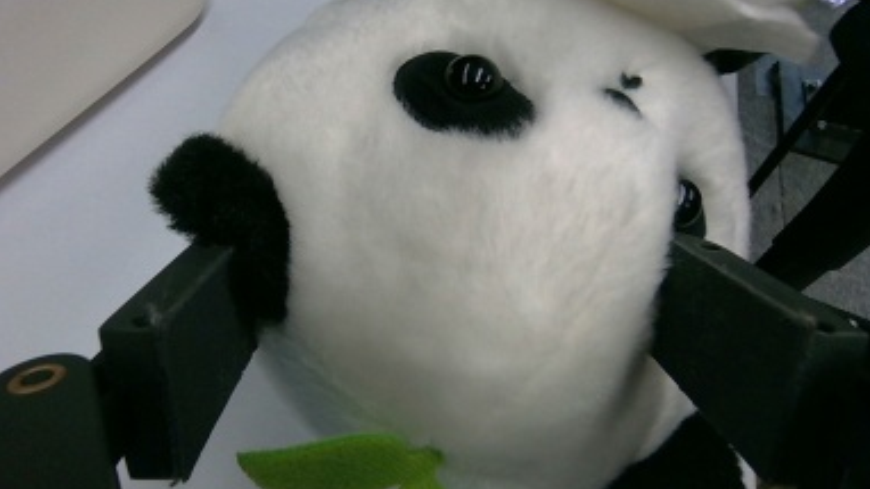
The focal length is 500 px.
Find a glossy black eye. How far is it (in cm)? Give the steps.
Location: (456, 96)
Opposite edges: (394, 87), (530, 100)
Span in the image = sqrt((530 - 394)**2 + (100 - 87)**2) = 137 px
Actual span ~ 2.3 cm
Depth = focal length * actual span / span in the image = 500 * 2.3 / 137 = 8.4 cm
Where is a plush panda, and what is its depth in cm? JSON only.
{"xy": [449, 176], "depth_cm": 8.5}
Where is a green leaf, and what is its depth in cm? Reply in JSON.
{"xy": [360, 465], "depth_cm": 8.5}
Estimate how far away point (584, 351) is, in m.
0.081
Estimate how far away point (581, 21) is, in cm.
8.7
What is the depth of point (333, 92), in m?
0.084
